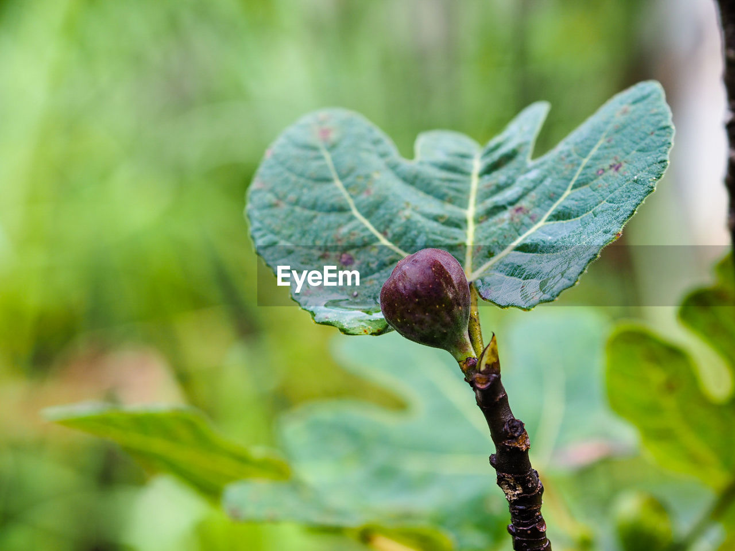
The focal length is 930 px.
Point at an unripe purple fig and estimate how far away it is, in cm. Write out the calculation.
Location: (430, 302)
Endpoints: (406, 256), (461, 361)
Apparent span = √((461 − 406)² + (361 − 256)²) = 119 px
True span ≈ 4.1 cm
Depth = focal length × true span ÷ apparent span = 930 × 4.1 ÷ 119 = 32.0 cm
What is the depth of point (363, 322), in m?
0.352
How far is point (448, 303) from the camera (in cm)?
32.2
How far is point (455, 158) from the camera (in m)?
0.445
